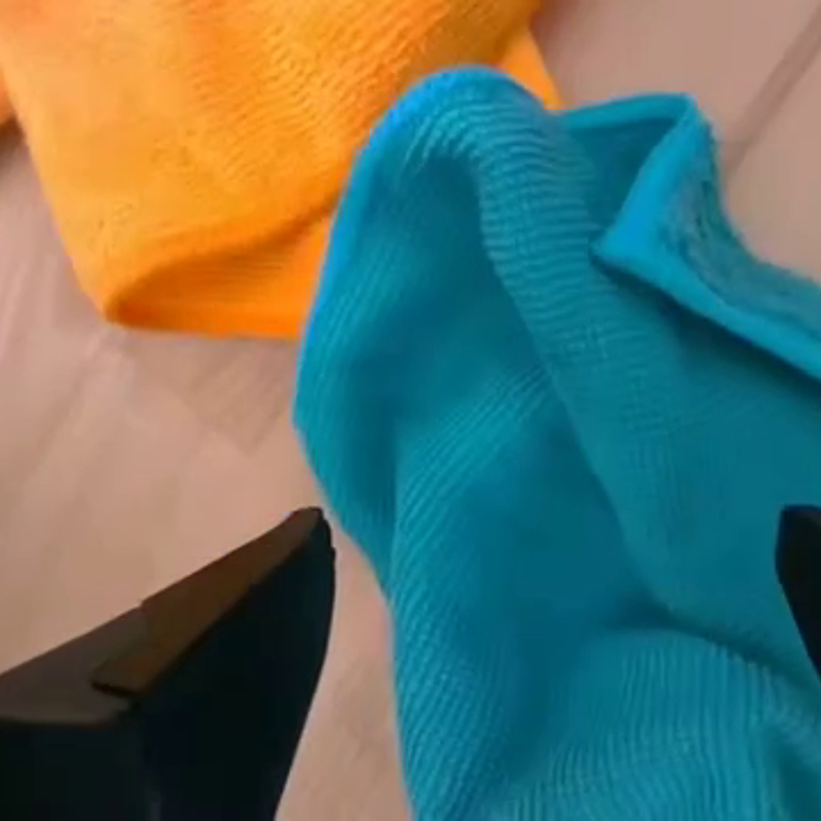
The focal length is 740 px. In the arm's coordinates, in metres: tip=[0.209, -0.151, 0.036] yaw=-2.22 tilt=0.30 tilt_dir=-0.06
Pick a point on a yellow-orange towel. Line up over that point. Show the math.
Yellow-orange towel: pixel (201, 103)
Where the gripper would land: (574, 482)
Gap right in the picture ≈ -0.075 m
Gap up in the picture ≈ 0.079 m
Picture right, in the arm's axes = (cos(yaw), sin(yaw)) = (cos(-2.22), sin(-2.22)) = (-0.605, -0.797)
Picture up, in the arm's axes = (-sin(yaw), cos(yaw)) = (0.797, -0.605)
Move = gap right · picture right + gap up · picture up = -0.075 · (-0.605, -0.797) + 0.079 · (0.797, -0.605) = (0.108, 0.012) m
New position = tip + move = (0.209, -0.151) + (0.108, 0.012) = (0.317, -0.139) m
Length of the move = √(0.108² + 0.012²) = 0.109 m
Lined up before moving (within 0.02 m)? 0.109 ≥ 0.02, so no
